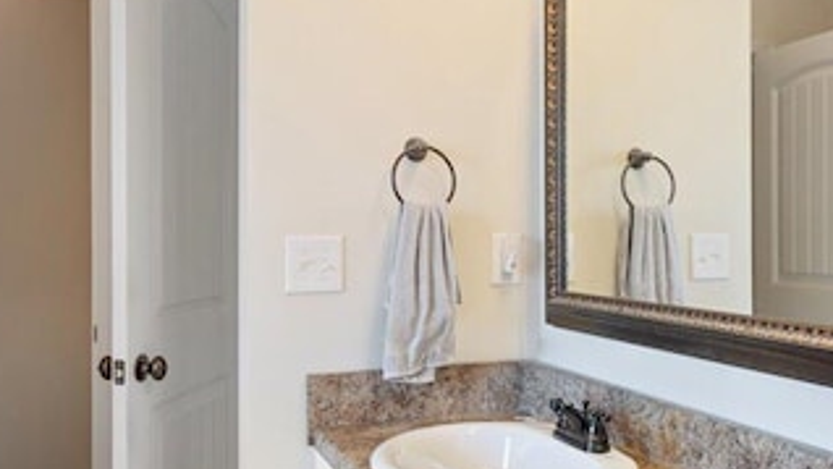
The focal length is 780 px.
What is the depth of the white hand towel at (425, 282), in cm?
161.9
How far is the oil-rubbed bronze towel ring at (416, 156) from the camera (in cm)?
168.2
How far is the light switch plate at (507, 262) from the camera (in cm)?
179.8
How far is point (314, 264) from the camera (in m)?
1.61
